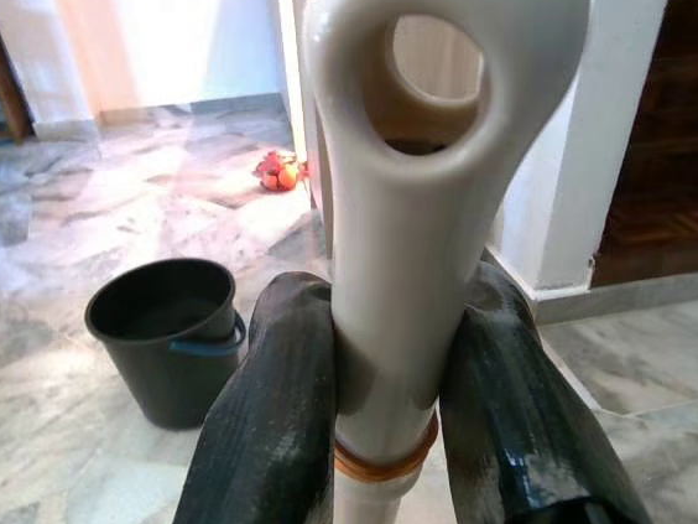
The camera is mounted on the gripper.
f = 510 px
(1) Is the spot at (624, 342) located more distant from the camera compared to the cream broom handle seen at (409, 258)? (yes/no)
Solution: yes
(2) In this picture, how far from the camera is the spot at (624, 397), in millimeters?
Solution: 1025mm
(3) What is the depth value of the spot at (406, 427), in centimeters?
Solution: 9cm
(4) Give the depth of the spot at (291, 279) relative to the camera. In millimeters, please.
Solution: 93mm
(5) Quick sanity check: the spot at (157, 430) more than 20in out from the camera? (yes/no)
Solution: yes
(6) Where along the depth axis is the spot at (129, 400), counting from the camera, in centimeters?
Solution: 111cm
